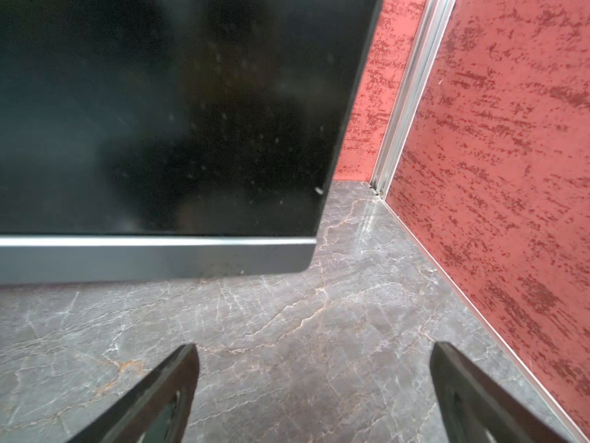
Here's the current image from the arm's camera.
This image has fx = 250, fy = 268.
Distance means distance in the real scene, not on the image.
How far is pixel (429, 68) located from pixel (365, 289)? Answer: 361 mm
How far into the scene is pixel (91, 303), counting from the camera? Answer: 241 mm
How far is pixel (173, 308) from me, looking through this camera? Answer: 245 mm
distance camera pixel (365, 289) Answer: 288 mm
